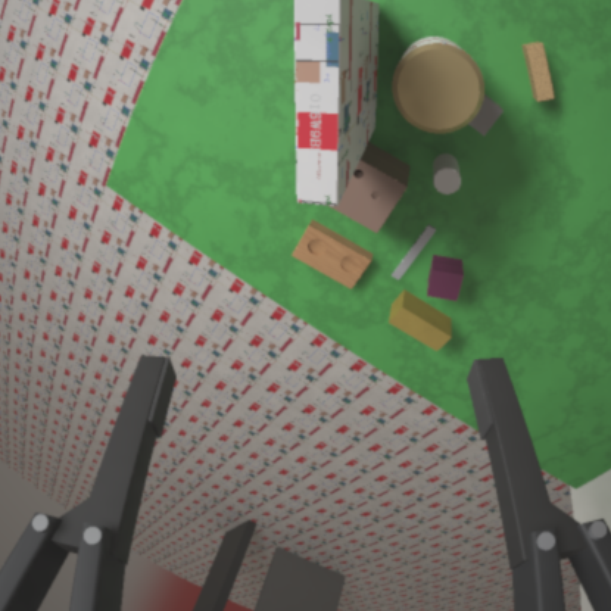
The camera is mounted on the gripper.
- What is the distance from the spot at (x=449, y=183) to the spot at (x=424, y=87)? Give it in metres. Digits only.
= 0.127
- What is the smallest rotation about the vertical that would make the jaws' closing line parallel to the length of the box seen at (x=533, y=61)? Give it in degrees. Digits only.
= 71
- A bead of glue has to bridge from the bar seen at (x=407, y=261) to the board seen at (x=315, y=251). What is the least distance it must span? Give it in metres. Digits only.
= 0.032
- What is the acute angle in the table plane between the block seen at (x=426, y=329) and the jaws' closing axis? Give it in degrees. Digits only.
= 29
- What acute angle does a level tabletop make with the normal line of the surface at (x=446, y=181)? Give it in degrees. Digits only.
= 90
